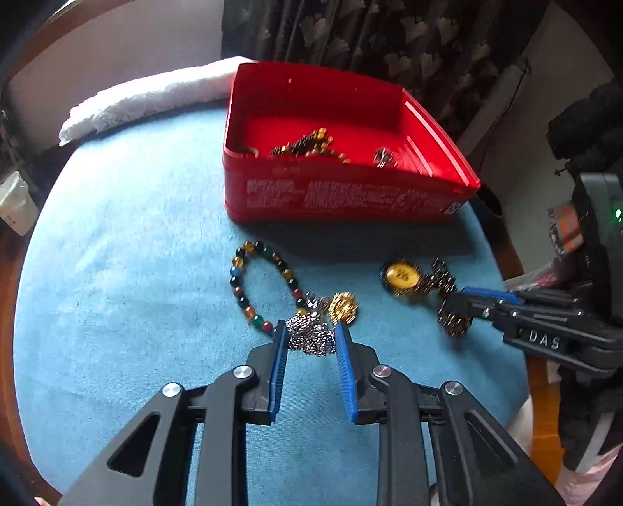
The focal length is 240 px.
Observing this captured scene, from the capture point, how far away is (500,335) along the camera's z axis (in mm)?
199

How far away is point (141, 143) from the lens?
0.21 metres

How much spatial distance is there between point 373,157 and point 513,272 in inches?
45.49

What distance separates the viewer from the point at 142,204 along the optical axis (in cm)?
17.6

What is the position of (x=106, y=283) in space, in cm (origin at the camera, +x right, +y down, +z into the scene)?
(-16.5, 1.5, 13.9)

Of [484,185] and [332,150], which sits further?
[484,185]

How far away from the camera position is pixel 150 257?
158mm

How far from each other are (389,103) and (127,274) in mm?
413

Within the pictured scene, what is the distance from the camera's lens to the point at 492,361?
0.18 m

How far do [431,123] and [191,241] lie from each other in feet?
1.05

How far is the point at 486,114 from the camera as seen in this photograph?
0.69 metres

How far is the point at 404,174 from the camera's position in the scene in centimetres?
16.7

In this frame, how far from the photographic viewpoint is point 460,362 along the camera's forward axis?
176 mm

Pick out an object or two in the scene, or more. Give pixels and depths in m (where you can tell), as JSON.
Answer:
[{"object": "bunched silver chain", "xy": [310, 338]}, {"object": "multicoloured bead bracelet", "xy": [265, 286]}, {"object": "white towel", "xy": [144, 97], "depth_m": 0.206}, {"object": "gold pendant", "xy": [343, 308], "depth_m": 0.174}, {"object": "blue cloth", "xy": [136, 292], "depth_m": 0.144}]

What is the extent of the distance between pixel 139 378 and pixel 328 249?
17.8cm

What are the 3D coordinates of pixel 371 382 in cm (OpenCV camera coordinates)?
(2.1, 4.1, 7.4)

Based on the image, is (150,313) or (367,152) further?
(367,152)

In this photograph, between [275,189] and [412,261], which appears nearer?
[275,189]
